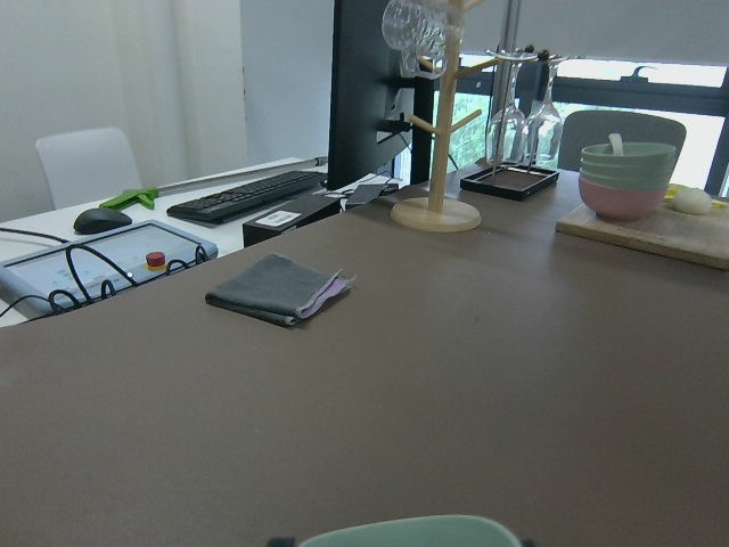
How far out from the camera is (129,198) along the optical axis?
119.5cm

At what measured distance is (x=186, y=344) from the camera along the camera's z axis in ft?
1.64

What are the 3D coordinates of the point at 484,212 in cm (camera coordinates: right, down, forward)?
(20.4, -11.0, 90.6)

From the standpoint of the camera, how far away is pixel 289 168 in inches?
59.83

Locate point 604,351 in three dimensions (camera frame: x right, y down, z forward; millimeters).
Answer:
(229, 72, 508)

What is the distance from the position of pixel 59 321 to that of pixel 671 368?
0.59 meters

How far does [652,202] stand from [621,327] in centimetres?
33.8

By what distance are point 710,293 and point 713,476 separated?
343 millimetres

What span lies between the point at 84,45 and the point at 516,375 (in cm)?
239.3

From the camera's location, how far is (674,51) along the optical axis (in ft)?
6.35

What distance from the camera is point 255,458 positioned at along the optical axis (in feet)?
1.21

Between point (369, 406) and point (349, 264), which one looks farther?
point (349, 264)

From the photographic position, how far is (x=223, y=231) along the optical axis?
1049mm

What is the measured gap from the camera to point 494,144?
1.10 meters

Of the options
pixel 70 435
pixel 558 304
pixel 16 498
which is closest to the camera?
pixel 16 498

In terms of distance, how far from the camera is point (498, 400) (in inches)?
17.16

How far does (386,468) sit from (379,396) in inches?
3.19

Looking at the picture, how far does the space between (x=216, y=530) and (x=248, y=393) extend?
0.13 meters

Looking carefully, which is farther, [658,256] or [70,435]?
[658,256]

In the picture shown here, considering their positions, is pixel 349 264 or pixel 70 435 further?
pixel 349 264

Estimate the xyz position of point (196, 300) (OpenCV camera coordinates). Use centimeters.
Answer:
(-18.5, 2.6, 58.2)

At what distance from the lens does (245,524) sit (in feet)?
1.05

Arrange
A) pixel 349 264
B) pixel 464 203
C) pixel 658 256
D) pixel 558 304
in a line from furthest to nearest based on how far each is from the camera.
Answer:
pixel 464 203 > pixel 658 256 > pixel 349 264 > pixel 558 304
